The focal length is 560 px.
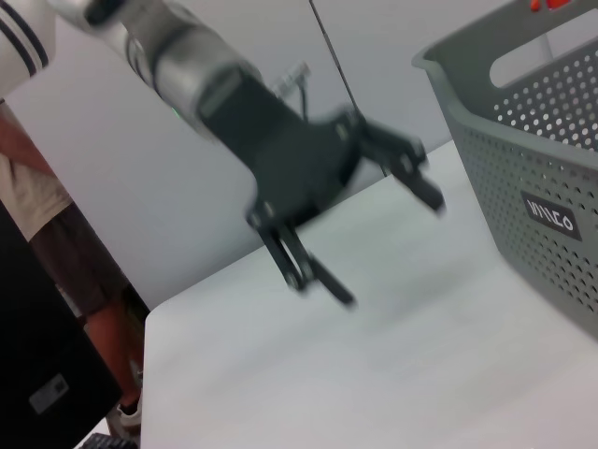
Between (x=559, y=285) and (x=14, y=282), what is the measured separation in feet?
2.024

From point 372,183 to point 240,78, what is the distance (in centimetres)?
44.9

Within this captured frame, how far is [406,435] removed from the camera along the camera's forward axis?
38.5 cm

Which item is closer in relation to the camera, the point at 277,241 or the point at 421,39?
the point at 277,241

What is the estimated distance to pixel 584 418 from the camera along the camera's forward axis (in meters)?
0.337

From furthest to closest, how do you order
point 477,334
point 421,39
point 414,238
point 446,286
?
point 421,39 > point 414,238 > point 446,286 > point 477,334

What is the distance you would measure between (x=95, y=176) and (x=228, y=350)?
0.313m

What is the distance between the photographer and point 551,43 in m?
0.790

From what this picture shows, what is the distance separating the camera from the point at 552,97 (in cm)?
51.0

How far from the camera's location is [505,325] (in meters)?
0.435

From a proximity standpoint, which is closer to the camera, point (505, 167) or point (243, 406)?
point (505, 167)

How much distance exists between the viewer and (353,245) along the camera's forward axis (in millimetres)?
660

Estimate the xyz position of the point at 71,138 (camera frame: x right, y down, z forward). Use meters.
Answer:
(-0.293, -0.112, 0.717)

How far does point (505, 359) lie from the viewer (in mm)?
405

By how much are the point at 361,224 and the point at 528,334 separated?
311mm

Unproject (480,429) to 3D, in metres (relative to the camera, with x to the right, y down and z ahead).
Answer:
(0.111, 0.128, 0.362)

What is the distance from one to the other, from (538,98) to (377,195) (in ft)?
0.918

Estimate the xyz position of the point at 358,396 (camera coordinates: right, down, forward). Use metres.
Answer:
(0.041, 0.130, 0.439)

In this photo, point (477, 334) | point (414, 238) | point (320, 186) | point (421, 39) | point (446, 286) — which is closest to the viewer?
point (320, 186)

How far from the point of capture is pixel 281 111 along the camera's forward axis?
39.1 centimetres

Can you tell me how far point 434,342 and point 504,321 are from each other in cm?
5.5

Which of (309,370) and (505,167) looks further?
(309,370)

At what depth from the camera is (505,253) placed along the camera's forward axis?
47.8cm
